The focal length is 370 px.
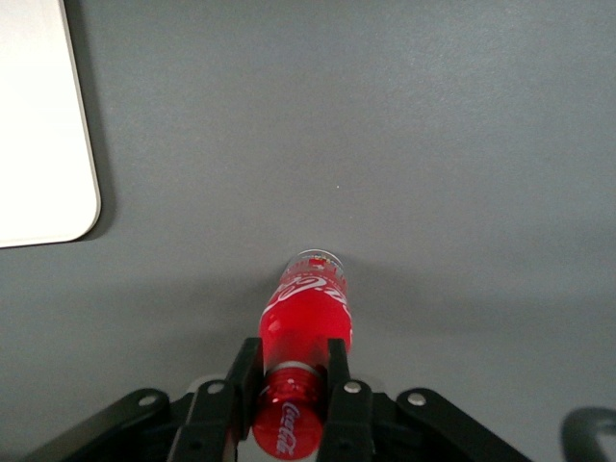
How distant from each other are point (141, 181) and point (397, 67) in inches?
8.68

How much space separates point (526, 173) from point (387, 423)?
0.835 ft

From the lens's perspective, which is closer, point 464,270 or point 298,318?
point 298,318

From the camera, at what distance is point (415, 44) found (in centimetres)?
27.5

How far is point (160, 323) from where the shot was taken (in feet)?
1.04

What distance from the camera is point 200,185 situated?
0.980 feet

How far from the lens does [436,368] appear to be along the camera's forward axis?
1.017ft

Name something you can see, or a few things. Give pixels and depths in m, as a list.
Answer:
- bottle [308,313]: 0.169 m

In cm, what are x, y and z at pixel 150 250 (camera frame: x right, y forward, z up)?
(-13.5, 30.8, -1.6)

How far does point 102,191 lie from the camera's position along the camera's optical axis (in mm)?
303

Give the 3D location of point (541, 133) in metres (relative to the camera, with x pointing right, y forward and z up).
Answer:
(0.174, 0.279, 0.075)

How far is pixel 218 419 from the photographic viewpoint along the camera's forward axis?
0.311 feet

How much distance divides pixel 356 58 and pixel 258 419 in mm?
254

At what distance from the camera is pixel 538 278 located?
295 millimetres

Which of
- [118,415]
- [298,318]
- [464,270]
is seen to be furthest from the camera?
[464,270]

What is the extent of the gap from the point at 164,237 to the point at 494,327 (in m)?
0.28

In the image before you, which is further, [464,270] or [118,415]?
[464,270]

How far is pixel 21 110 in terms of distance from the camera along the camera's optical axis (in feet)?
0.96
